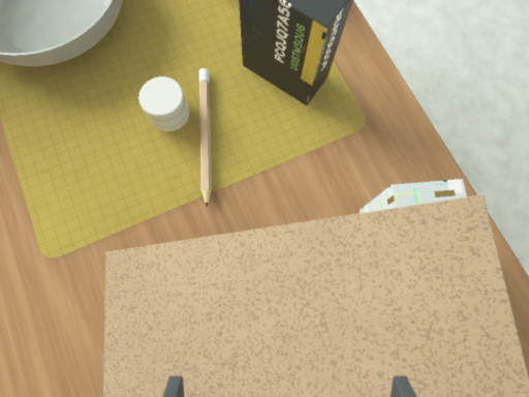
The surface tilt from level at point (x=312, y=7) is 0 deg.
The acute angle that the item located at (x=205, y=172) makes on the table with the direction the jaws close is 87 deg.
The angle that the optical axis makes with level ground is 76 deg.
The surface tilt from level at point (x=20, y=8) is 0 deg.
